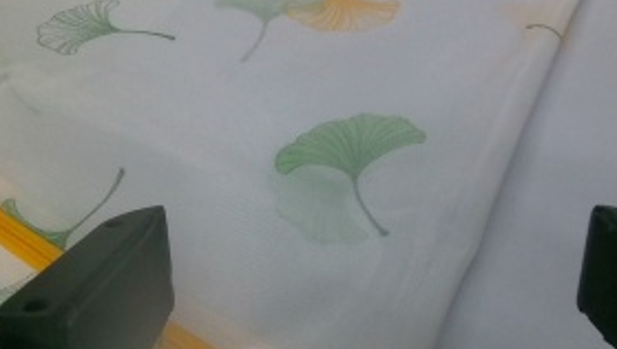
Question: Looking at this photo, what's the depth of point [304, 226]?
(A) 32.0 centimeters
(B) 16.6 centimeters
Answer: (B) 16.6 centimeters

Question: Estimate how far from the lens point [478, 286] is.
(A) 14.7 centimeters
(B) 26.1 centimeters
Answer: (A) 14.7 centimeters

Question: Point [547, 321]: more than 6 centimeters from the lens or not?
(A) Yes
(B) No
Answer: (A) Yes

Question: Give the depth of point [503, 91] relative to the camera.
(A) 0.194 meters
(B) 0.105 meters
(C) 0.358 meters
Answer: (A) 0.194 meters

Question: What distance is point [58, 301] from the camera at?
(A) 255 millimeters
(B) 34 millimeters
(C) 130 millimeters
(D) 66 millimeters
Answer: (D) 66 millimeters

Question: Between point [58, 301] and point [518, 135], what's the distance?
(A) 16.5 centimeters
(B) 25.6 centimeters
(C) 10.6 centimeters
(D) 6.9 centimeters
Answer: (A) 16.5 centimeters

